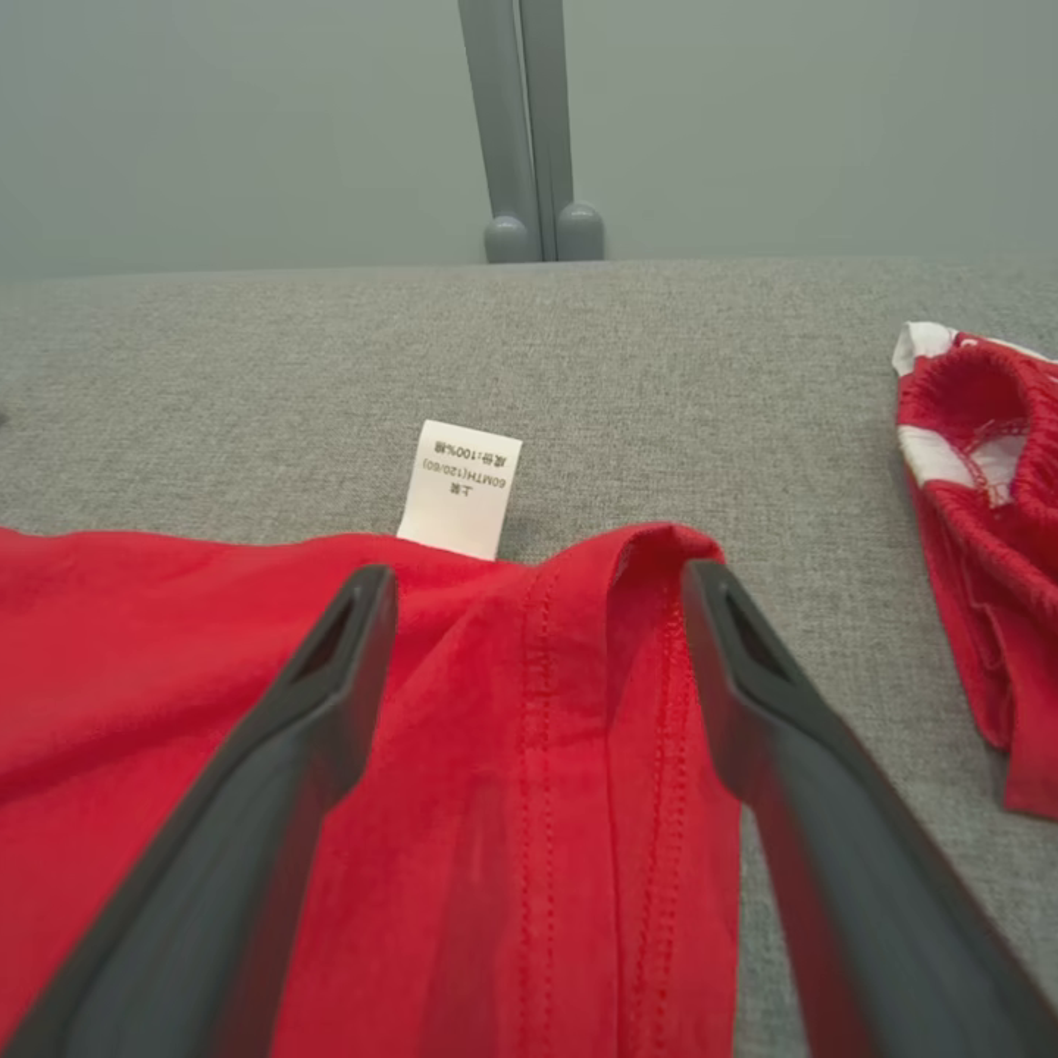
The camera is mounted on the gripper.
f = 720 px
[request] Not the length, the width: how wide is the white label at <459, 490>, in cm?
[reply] about 2.4cm
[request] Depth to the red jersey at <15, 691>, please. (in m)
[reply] about 0.166m
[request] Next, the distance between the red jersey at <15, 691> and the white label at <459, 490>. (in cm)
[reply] about 11.4cm
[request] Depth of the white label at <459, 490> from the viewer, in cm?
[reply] about 17.5cm
